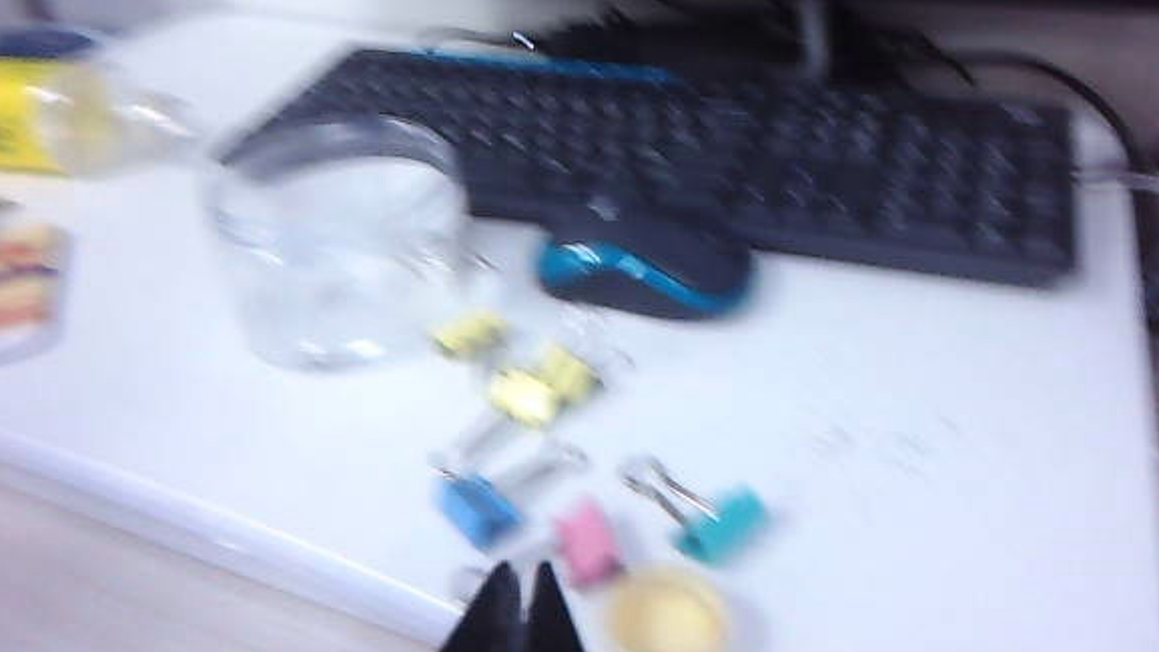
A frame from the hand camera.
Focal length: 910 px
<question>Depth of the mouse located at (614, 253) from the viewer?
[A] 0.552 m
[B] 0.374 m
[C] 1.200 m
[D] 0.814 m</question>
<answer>[B]</answer>
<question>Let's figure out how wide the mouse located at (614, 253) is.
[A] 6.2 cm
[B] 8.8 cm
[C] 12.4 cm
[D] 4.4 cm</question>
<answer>[D]</answer>
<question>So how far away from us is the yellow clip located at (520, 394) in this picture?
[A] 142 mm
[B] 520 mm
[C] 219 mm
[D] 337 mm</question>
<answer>[D]</answer>
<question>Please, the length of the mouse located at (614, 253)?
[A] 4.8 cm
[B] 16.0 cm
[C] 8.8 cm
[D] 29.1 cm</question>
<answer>[C]</answer>
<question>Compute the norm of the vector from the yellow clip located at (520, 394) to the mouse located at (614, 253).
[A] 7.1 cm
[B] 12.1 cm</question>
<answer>[A]</answer>
